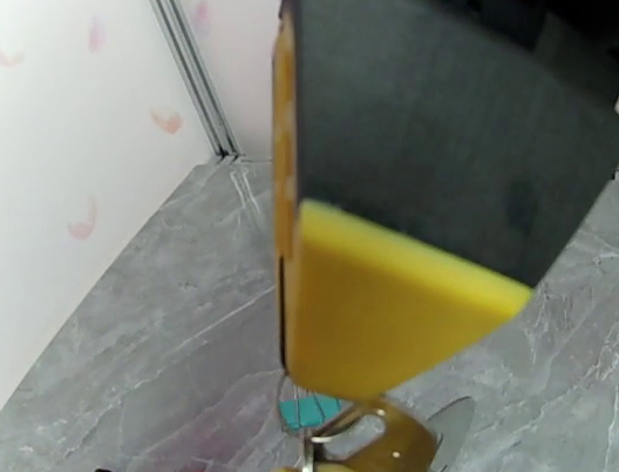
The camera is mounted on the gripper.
**Question:** How far does the spot at (126, 126) lie from the point of view of this shot? Reply in plain English.
**Answer:** From the lens, the spot at (126, 126) is about 722 mm away.

**Question:** How far does the spot at (478, 390) lie from the point of view of this shot? Reply in plain English.
**Answer:** From the lens, the spot at (478, 390) is about 384 mm away.

**Question:** How far does the spot at (443, 366) lie from the point of view of this shot? Reply in plain English.
**Answer:** From the lens, the spot at (443, 366) is about 413 mm away.

